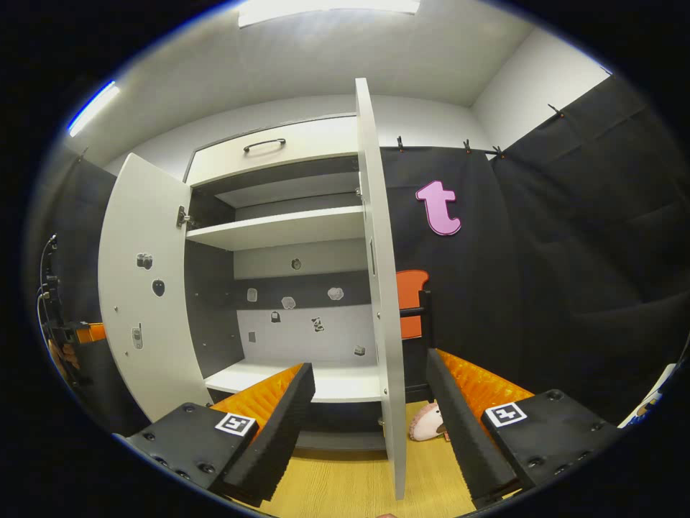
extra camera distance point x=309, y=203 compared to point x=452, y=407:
547mm
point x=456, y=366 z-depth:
108mm
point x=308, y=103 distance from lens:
1304mm
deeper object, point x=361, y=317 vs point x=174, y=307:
point x=361, y=317
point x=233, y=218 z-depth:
620mm
